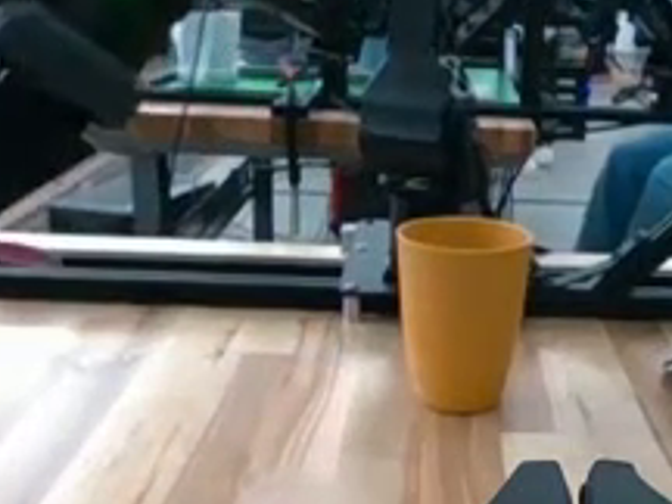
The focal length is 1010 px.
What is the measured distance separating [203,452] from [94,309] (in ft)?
0.814

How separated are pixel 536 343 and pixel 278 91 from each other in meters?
1.321

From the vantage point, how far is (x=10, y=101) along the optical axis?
16.50 inches

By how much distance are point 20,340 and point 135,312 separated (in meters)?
0.087

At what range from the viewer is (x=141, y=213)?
2.043m

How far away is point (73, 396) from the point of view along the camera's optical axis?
619 mm

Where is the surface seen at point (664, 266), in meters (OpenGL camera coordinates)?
(0.267, -0.010, -0.791)

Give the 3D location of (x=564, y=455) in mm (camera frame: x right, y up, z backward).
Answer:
(126, -112, -536)

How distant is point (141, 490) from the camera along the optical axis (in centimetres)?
51.0

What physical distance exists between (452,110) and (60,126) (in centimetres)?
34.8

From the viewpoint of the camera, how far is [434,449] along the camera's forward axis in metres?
0.548

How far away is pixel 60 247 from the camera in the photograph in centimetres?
87.7

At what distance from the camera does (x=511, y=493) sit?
0.091m

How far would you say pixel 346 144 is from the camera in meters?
1.754

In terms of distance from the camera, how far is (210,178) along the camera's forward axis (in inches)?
90.48

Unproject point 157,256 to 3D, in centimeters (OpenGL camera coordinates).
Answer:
(-14.0, -0.6, -85.1)
